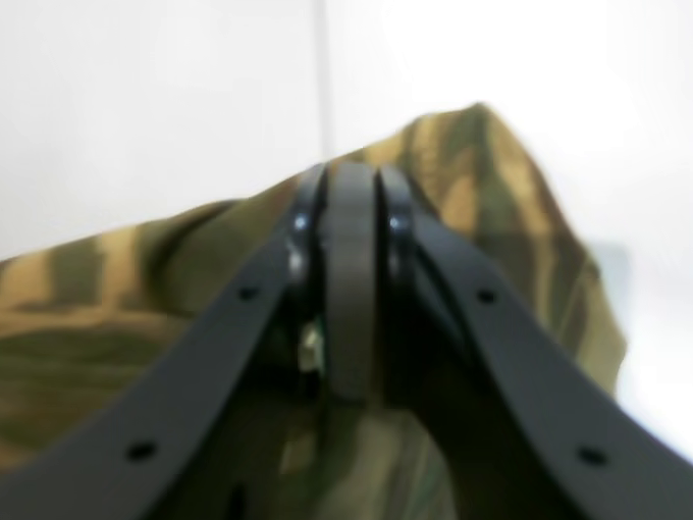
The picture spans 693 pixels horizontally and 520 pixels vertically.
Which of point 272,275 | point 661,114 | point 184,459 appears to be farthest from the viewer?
point 661,114

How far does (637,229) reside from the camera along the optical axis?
4.97 inches

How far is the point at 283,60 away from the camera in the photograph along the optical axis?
0.464 ft

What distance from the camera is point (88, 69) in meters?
0.15

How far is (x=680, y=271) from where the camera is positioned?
125 mm

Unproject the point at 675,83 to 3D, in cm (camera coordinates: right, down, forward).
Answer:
(7.3, -3.9, 12.1)

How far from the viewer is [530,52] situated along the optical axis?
0.417 feet

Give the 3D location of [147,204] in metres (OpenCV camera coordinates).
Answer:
(-0.054, -0.015, 0.155)

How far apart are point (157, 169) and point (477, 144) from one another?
8.5 centimetres

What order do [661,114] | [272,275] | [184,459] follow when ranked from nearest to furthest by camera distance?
[184,459] < [272,275] < [661,114]

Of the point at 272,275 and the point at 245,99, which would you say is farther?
the point at 245,99

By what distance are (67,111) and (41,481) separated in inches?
5.16

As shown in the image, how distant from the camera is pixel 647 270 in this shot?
0.13 metres

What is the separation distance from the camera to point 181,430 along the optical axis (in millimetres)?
60

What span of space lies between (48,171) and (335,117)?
0.281 feet

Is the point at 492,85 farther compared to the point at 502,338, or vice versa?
the point at 492,85

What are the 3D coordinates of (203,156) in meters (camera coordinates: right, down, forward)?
(-0.038, -0.028, 0.150)

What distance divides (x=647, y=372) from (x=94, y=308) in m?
0.14

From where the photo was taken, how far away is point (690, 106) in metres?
0.12

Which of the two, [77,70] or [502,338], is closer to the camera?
[502,338]

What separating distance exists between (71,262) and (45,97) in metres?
0.05

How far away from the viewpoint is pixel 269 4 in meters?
0.14

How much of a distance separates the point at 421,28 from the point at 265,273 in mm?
78
